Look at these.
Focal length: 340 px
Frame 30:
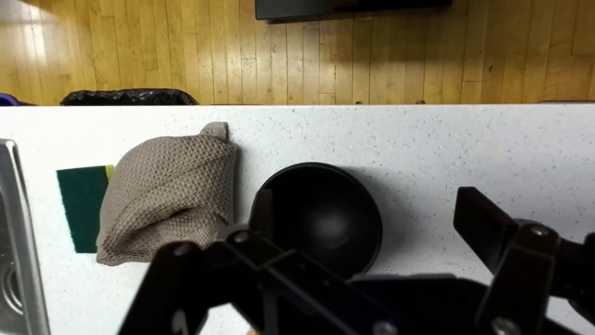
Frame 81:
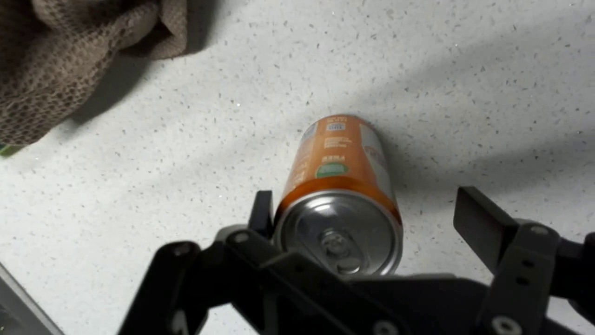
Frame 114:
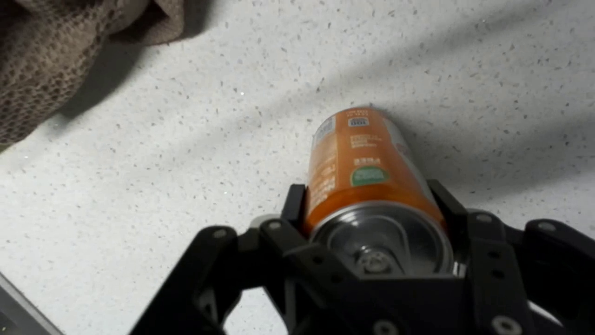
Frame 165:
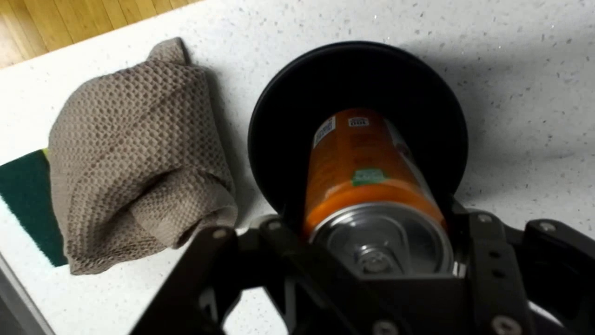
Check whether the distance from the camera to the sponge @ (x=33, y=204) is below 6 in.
No.

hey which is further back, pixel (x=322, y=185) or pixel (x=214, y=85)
Farther: pixel (x=214, y=85)

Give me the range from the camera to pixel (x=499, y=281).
3.2 in or so.

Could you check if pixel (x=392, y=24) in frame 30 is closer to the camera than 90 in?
Yes.

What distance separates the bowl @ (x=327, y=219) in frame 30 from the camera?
14.2 in or so.

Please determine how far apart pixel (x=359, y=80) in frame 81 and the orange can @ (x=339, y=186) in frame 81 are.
That's roughly 4.0 in.

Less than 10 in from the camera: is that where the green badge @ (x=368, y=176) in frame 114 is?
Yes.

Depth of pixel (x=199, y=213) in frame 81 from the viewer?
Somewhere near 10.7 in.

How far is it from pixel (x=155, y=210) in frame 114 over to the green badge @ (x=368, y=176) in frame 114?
Around 7.5 in.

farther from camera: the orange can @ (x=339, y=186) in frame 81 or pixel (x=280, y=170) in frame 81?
Pixel (x=280, y=170) in frame 81 is farther.

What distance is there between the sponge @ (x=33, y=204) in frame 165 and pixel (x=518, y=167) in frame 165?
My estimate is 16.0 in.

